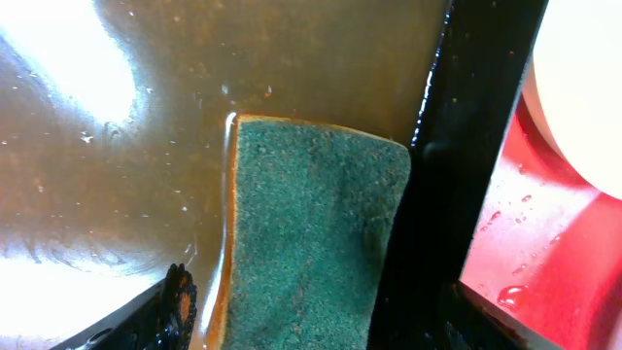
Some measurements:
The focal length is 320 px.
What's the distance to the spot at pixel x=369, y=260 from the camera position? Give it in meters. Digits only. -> 0.116
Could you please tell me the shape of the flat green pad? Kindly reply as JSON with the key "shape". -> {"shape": "rectangular"}
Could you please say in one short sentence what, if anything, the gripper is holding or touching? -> The gripper doesn't appear to be holding anything, though its fingertips are on either side of the green pad.
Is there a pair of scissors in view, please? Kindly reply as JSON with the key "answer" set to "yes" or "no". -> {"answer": "no"}
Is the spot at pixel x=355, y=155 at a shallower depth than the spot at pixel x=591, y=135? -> yes
